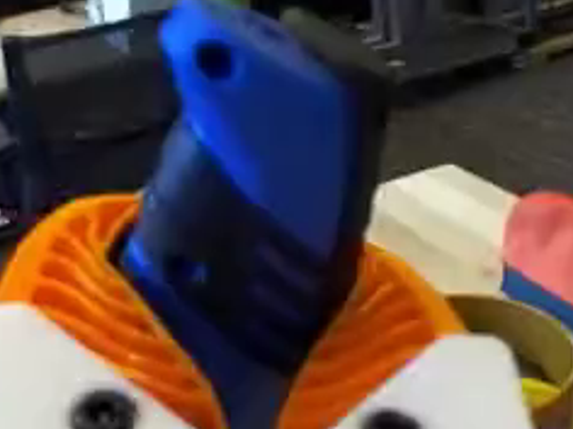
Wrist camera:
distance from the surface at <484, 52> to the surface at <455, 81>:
0.19 m
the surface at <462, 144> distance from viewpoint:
3.52 m
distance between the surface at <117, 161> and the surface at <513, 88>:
2.65 m
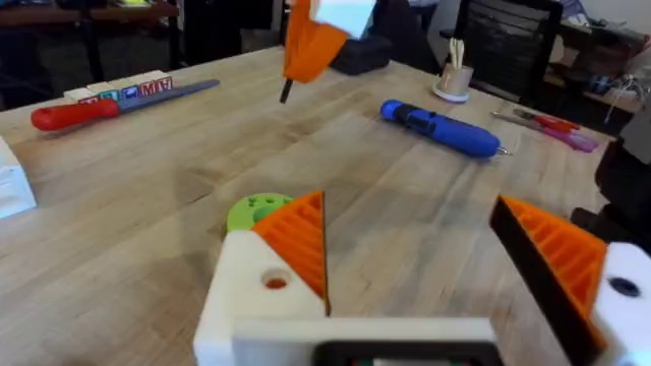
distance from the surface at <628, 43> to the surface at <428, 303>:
1.76 m
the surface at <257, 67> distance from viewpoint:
0.78 m
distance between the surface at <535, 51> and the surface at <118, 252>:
1.72 m
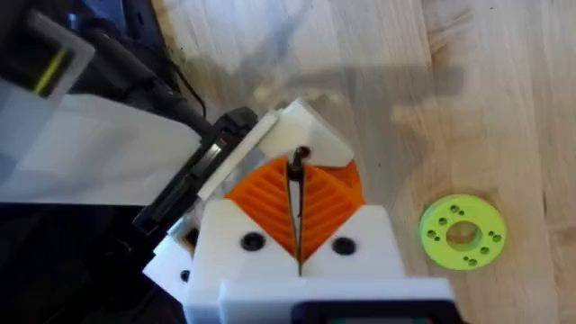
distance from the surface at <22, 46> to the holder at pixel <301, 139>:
0.14 m
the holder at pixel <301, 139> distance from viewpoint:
0.20 m
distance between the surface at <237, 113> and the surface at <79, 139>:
0.09 m
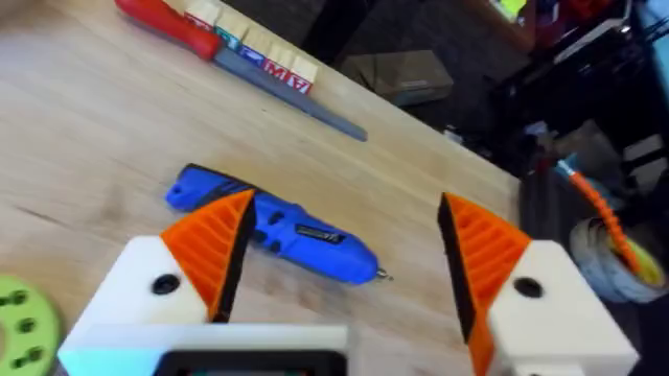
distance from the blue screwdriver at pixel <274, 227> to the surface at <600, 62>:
2.28 m
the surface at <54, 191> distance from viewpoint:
0.30 m
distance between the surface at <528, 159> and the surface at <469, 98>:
0.53 m
